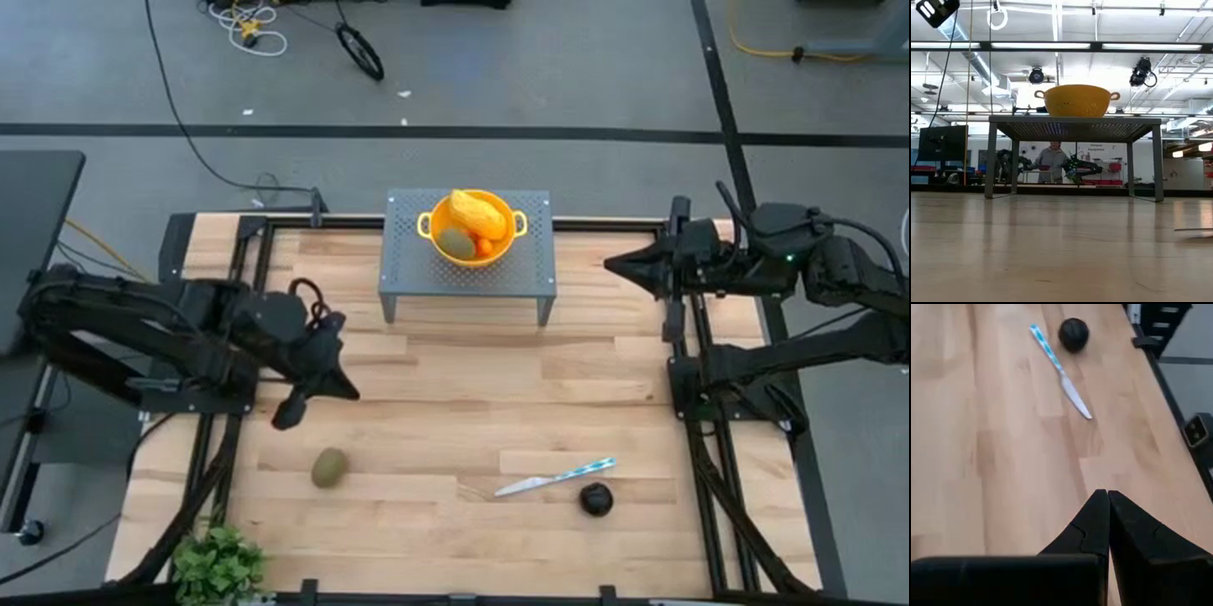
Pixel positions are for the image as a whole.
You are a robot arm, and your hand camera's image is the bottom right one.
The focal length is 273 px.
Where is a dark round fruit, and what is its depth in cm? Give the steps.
Location: (1074, 334)
Opposite edges: (1059, 328), (1086, 342)
Apparent size = √((1086 − 1059)² + (342 − 328)²) = 30 px
True size ≈ 5.4 cm
Depth = focal length × true size ÷ apparent size = 273 × 5.4 ÷ 30 = 49.1 cm
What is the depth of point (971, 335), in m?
0.48
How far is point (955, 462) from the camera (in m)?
0.36
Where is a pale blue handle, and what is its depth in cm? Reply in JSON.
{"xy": [1060, 372], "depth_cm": 48.2}
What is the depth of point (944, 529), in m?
0.32
